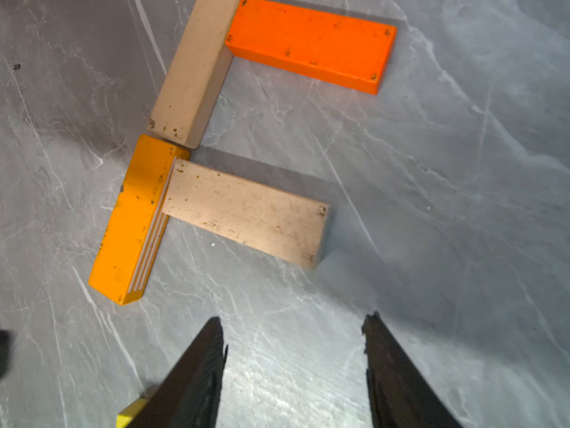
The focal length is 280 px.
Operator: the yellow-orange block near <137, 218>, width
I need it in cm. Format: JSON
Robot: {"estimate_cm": 3.2}
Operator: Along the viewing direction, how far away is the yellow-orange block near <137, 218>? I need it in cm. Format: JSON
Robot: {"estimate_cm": 15.8}
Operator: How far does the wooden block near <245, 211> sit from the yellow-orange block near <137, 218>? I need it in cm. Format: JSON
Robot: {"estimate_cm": 6.6}
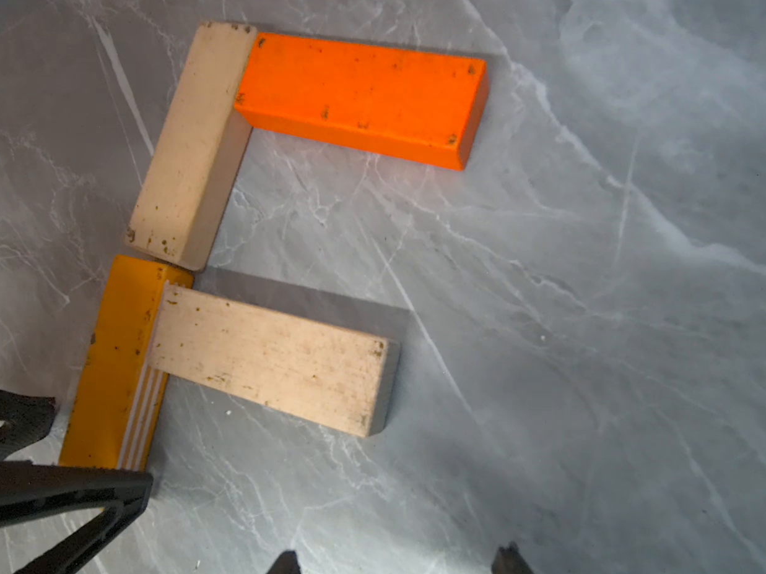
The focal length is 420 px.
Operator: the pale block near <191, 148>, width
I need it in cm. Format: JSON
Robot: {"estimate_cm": 3.2}
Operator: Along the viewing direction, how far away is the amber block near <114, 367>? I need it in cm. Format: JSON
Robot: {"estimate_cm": 15.6}
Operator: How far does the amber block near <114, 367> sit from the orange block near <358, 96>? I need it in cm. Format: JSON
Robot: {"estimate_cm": 12.8}
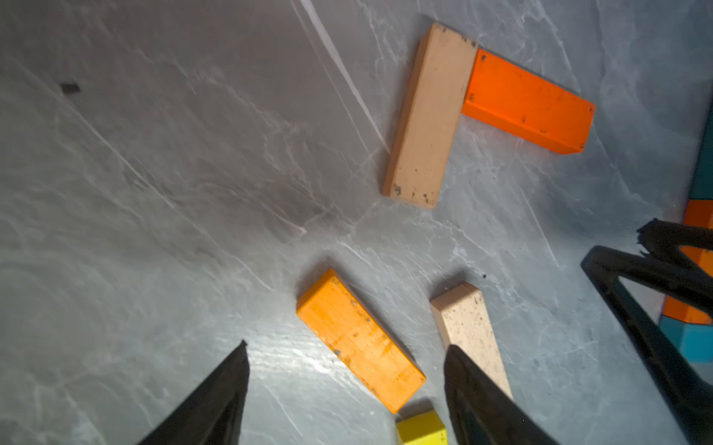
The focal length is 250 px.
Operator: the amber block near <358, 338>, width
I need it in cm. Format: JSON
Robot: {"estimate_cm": 2.9}
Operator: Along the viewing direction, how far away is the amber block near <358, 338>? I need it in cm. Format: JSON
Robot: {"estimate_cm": 14.0}
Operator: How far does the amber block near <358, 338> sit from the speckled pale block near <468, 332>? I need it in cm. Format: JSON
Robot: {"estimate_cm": 6.9}
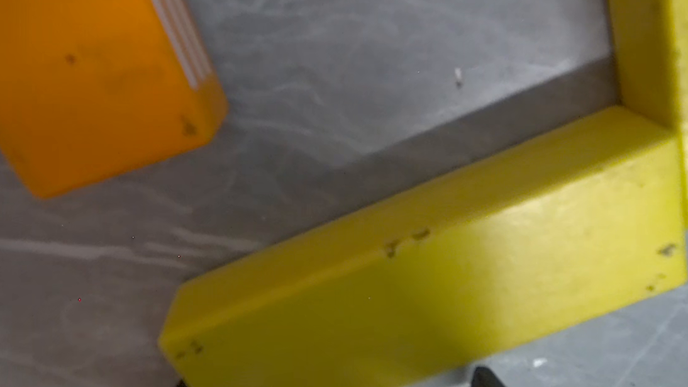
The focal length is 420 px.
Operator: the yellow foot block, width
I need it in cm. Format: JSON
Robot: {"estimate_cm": 3.2}
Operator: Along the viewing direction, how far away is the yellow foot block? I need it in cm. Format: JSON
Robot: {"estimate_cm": 7.2}
